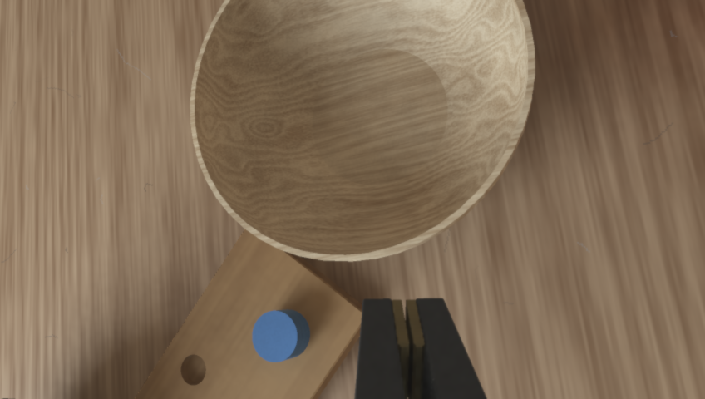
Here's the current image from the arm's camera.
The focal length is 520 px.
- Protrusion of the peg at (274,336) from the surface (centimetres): 1.1
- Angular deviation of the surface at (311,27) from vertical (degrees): 51
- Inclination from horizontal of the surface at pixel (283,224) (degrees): 60
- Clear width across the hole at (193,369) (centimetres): 1.1
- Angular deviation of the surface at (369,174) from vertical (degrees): 90
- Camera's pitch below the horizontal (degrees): 69
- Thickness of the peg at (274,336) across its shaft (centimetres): 1.7
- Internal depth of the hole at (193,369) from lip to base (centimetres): 0.4
